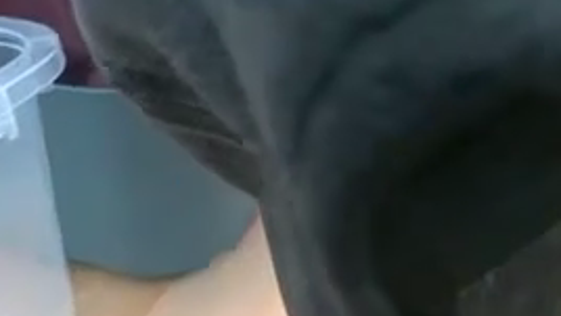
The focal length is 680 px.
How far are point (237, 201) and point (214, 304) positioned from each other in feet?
0.186

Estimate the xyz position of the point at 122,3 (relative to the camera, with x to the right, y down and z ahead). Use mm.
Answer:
(-18, -17, 79)

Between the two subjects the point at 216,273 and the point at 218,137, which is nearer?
the point at 218,137

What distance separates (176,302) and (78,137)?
4.02 inches

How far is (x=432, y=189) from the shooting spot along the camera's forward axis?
0.067 meters

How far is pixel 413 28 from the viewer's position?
0.062 meters

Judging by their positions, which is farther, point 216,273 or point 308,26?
point 216,273

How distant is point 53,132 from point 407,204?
0.251 metres

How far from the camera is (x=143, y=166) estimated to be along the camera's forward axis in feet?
0.992

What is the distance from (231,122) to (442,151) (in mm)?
24

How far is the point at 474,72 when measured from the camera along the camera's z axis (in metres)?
0.062

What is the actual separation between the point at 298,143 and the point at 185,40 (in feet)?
0.059

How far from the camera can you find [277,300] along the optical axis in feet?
1.122

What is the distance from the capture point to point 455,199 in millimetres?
67

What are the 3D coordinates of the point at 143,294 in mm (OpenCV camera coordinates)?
(-71, 71, 347)

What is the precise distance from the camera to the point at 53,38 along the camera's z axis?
25.1cm

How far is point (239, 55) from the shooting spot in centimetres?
6.9

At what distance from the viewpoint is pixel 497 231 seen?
0.230 feet

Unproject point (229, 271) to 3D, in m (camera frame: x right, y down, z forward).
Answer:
(-0.028, 0.062, 0.364)

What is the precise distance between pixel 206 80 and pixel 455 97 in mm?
27
